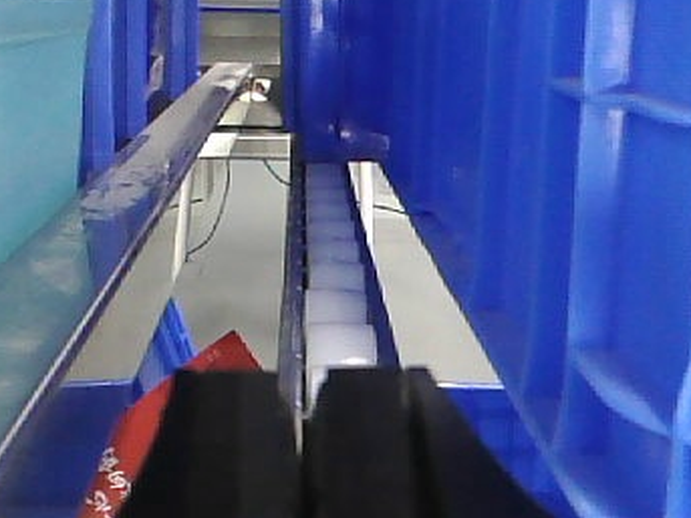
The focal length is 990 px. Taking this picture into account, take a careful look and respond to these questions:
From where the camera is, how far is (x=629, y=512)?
20.3 centimetres

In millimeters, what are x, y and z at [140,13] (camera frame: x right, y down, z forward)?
(-116, -139, 549)

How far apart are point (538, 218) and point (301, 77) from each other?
0.384 metres

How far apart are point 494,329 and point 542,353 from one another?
5.3 cm

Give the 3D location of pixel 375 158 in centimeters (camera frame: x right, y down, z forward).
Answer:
(1.9, -6.3, 61.7)

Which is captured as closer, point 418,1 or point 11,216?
point 11,216

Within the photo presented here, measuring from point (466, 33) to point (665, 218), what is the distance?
0.181 meters

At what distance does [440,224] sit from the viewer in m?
0.429

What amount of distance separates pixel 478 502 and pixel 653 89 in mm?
122

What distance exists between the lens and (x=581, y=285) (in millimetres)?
216

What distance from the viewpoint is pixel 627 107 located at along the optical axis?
0.629 ft

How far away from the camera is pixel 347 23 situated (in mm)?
593

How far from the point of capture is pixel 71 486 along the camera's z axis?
0.277 meters

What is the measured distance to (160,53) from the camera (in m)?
0.685

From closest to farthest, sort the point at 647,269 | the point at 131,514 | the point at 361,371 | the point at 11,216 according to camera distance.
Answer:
1. the point at 131,514
2. the point at 361,371
3. the point at 647,269
4. the point at 11,216

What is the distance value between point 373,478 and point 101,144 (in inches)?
16.10

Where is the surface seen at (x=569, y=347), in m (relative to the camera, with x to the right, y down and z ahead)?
(0.048, 0.019, 0.219)

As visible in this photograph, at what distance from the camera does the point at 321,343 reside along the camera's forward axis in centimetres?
35.0

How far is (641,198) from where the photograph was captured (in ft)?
0.643

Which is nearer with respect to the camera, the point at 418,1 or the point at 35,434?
the point at 35,434

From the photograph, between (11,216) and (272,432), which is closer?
(272,432)

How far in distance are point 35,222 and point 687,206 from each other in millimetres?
252

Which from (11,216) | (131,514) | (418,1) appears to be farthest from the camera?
(418,1)
